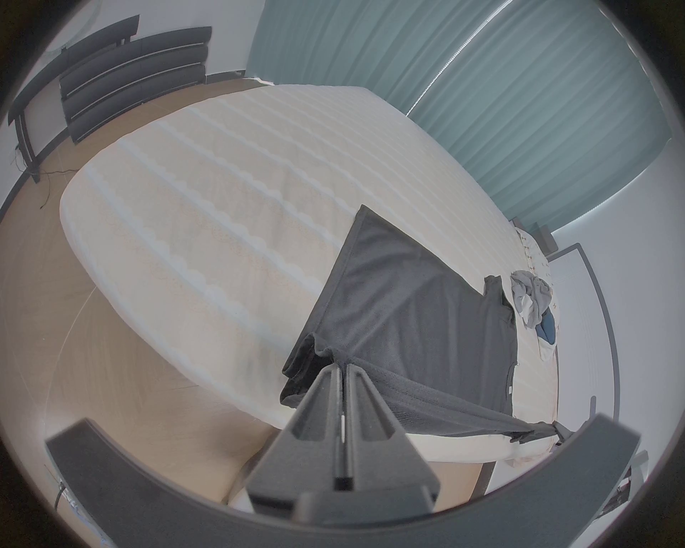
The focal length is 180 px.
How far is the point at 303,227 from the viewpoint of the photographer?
0.253 m

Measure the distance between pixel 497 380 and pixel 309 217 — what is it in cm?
54.4

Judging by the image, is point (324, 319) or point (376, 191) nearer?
point (324, 319)

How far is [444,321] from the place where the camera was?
301 millimetres

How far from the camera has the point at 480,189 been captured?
3.179ft

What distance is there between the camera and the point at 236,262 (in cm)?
19.3

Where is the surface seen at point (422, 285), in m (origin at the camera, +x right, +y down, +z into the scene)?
(0.143, 0.019, 0.309)

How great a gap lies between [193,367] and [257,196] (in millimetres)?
226

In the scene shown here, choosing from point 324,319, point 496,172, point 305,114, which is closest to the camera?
point 324,319

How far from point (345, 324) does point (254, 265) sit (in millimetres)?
129

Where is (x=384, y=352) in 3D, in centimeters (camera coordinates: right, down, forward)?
(5.7, 10.2, 22.7)

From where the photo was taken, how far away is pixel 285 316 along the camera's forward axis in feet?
0.649

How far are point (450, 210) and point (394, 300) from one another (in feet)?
1.436

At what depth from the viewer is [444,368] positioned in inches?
10.22

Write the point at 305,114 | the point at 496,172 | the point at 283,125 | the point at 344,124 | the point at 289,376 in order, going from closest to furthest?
the point at 289,376 < the point at 283,125 < the point at 305,114 < the point at 344,124 < the point at 496,172

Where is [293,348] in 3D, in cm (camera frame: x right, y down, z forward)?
(-5.1, 8.0, 18.8)

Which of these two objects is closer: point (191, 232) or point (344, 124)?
point (191, 232)

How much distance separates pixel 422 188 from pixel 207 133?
53.4 centimetres

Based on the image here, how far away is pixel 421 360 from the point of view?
0.246 meters

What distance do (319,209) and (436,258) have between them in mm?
250

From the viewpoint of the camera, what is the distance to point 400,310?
0.266 metres

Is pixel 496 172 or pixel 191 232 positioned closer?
pixel 191 232

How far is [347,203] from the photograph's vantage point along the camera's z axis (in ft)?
1.028
